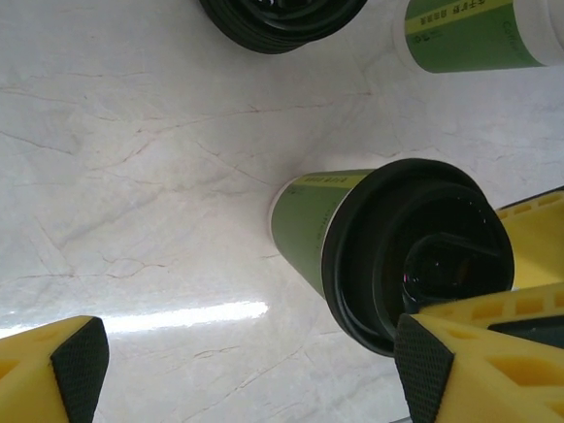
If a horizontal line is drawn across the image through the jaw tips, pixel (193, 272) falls above it.
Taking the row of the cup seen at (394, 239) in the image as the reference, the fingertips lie below it.
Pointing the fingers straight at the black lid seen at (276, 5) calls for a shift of 1cm right and 7cm up.
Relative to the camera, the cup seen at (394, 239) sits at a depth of 15cm.
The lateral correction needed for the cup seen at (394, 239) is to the right.
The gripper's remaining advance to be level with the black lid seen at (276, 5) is 16cm.
